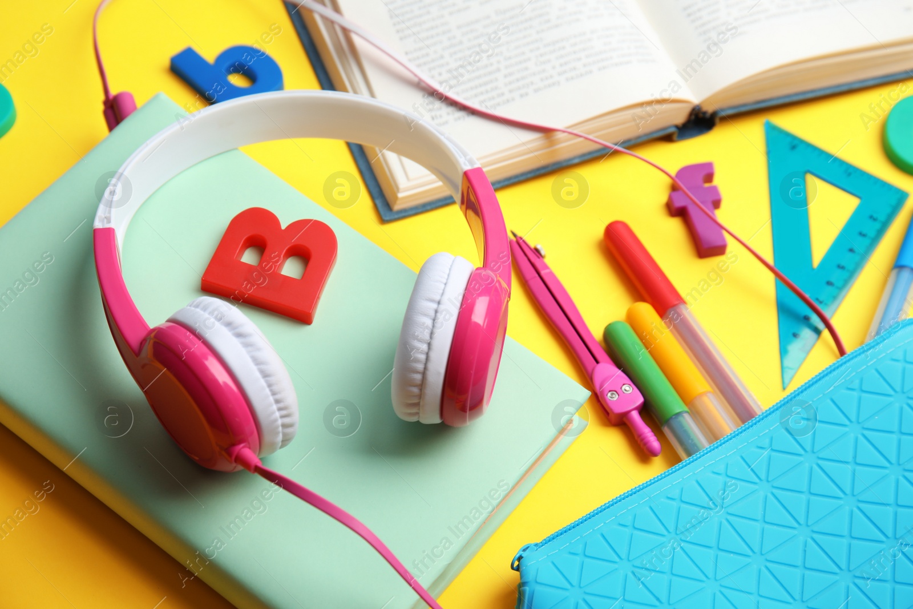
From the image, estimate how long the white headphone ear cushion at (427, 338) really is. Use centimetres.
Answer:
Around 5.7 centimetres long.
is the headphone headband at (279, 127) over 6 centimetres wide
(Y/N)
Answer:
Y
Ignore everything else; how wide is the green marker at (654, 389)? Use centimetres.
Answer:
1.1 centimetres, roughly.
Now determine: the plastic alphabet letter at (271, 264) or the white headphone ear cushion at (427, 338), which is farther from the camera?
Answer:
Looks like the plastic alphabet letter.
